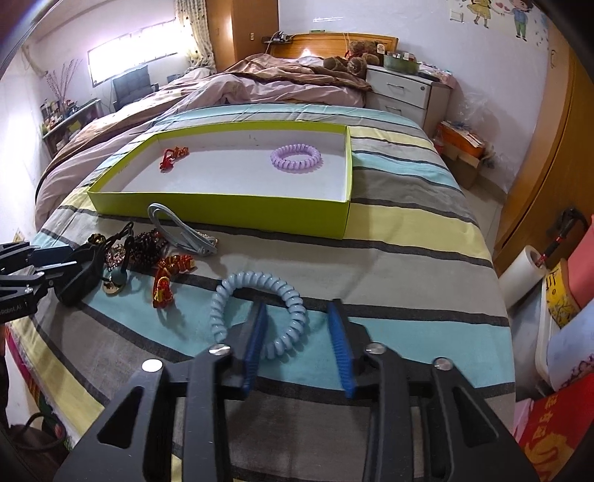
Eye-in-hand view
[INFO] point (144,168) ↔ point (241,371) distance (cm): 31.0
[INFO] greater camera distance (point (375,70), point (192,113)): point (375,70)
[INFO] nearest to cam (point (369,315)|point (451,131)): point (369,315)
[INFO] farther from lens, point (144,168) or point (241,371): point (144,168)
